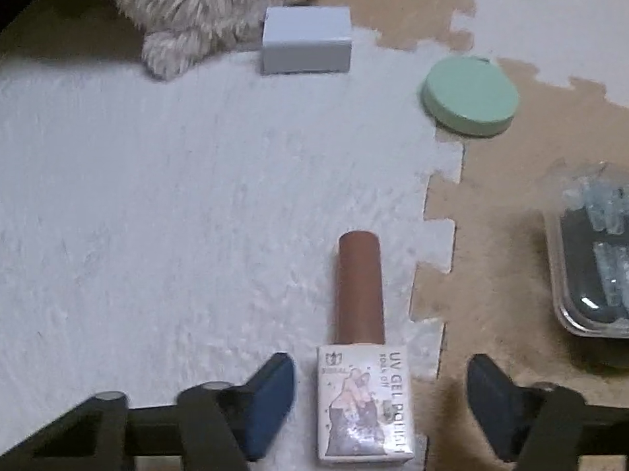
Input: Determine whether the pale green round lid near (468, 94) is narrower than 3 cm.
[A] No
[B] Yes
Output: [A] No
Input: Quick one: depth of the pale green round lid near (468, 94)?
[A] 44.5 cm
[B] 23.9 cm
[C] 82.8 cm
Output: [B] 23.9 cm
